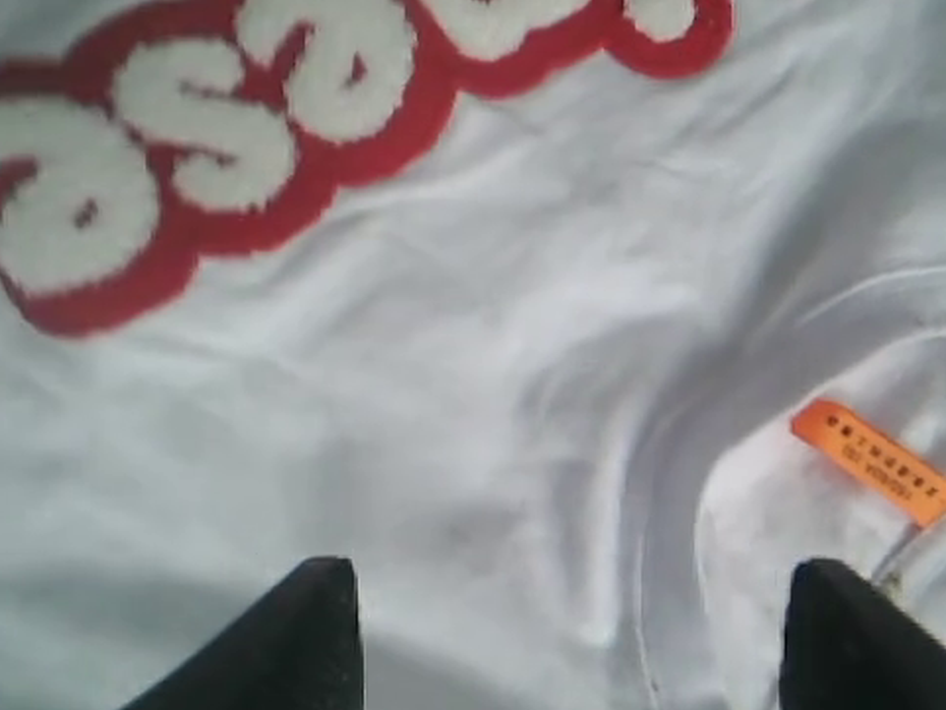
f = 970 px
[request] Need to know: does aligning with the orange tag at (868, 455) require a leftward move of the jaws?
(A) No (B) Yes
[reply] A
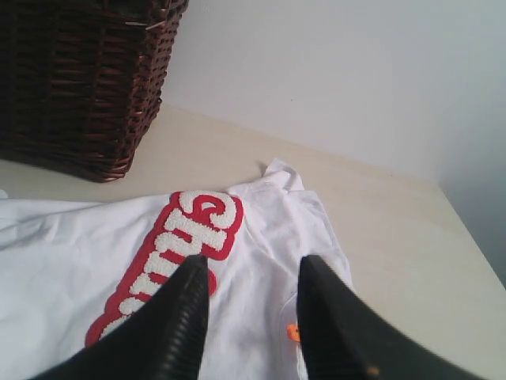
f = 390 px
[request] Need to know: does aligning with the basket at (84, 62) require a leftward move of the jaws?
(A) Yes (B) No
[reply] A
